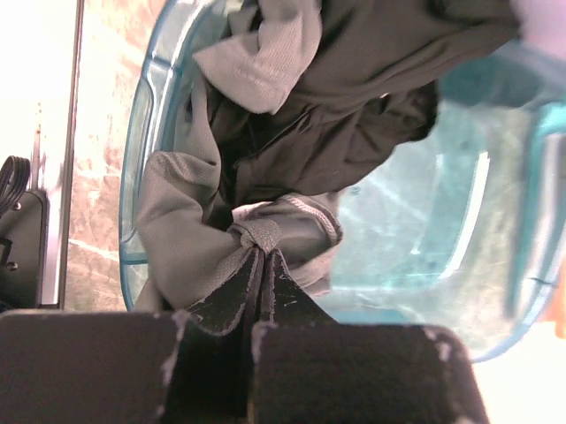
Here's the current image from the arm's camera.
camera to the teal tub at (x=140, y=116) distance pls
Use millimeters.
167 mm
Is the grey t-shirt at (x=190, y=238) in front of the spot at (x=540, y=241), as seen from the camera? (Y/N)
Y
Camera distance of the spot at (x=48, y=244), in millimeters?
232 mm
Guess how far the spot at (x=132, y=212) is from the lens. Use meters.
0.178 m
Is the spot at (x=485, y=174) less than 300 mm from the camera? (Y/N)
N
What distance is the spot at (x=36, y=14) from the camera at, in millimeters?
205 mm
